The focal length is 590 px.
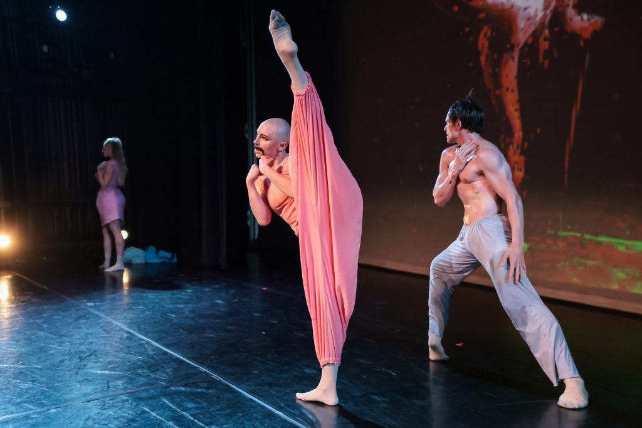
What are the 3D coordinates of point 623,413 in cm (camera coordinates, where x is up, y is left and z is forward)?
(-89, -135, 265)

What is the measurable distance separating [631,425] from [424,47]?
4.75 metres

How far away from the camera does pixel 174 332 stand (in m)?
4.10

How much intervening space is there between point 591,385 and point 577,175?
8.27 feet

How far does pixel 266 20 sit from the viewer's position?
8.73 m

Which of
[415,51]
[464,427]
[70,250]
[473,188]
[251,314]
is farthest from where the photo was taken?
[70,250]

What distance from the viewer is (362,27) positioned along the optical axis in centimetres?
725

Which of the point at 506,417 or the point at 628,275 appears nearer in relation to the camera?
the point at 506,417

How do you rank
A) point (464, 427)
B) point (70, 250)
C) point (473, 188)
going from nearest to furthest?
point (464, 427) < point (473, 188) < point (70, 250)

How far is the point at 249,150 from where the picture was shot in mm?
9086

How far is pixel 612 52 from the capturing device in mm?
4809

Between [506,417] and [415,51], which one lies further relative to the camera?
[415,51]

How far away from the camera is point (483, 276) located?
5.81 meters

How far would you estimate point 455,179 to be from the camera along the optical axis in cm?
314

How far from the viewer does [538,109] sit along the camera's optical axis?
212 inches

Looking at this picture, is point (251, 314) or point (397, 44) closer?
point (251, 314)

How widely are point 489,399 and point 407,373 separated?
50 centimetres

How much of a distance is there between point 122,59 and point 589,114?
25.1 feet

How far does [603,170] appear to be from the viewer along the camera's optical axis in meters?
4.92

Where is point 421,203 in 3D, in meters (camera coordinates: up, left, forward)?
(0.12, -1.11, 6.57)

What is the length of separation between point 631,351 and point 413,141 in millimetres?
3523

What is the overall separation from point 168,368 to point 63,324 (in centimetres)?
141

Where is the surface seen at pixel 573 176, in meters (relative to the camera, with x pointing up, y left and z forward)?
(0.32, -2.18, 5.12)
